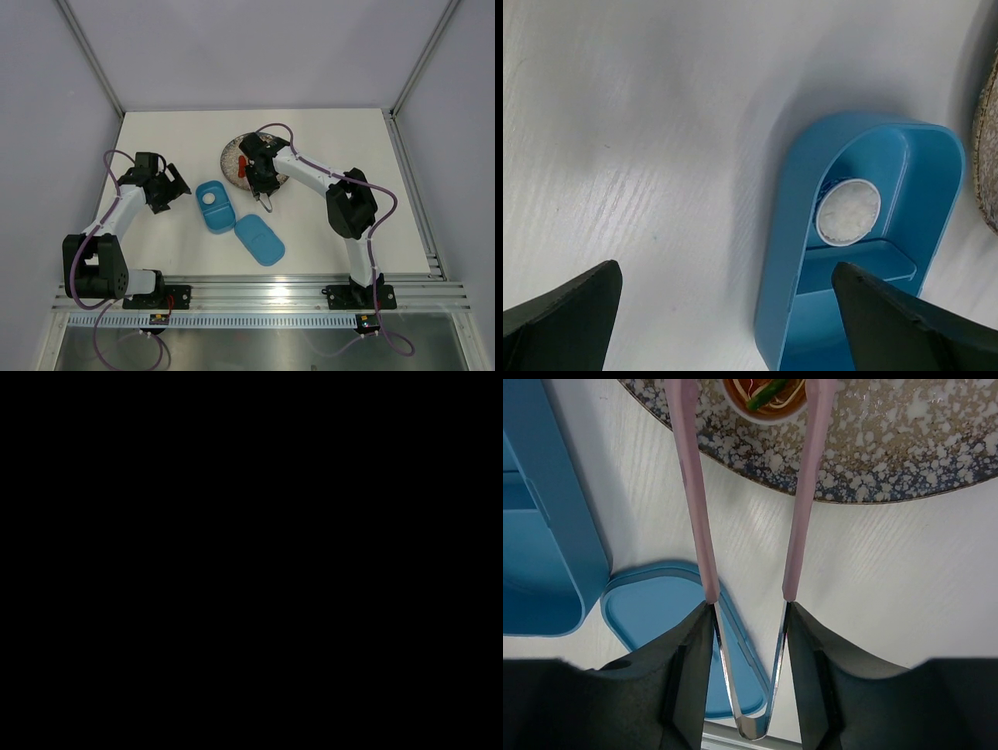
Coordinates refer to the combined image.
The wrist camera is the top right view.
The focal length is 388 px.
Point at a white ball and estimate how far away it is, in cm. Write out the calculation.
Location: (845, 211)
Endpoints: (822, 238), (875, 186)
Size in pixels = √((875 - 822)² + (238 - 186)²) = 74 px
True size ≈ 4.2 cm
Depth = focal length × true size / size in pixels = 388 × 4.2 / 74 = 22.0 cm
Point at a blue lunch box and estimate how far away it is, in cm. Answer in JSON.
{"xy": [772, 279], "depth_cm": 23.5}
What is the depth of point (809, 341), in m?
0.296
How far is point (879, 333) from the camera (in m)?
0.107
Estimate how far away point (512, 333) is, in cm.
8.0
